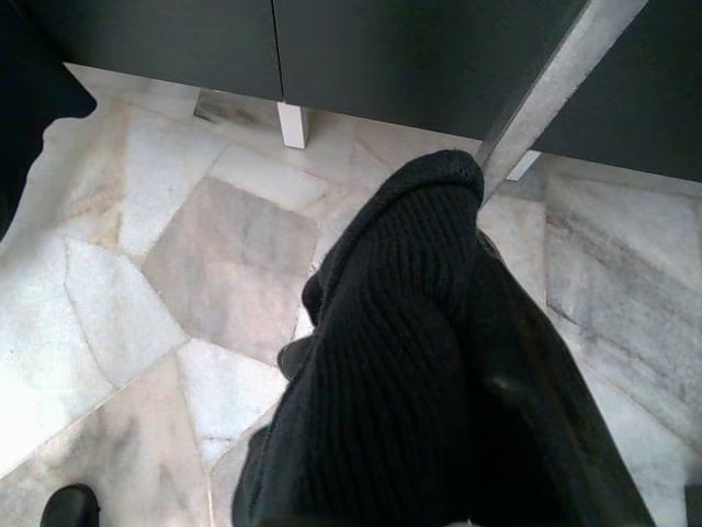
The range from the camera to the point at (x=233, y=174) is 773 mm.
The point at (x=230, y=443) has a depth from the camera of 634 mm.
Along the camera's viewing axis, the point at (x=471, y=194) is 68 mm out.
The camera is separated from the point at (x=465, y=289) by 61 mm.
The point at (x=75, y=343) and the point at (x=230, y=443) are 283 mm apart.
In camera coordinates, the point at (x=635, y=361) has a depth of 705 mm.
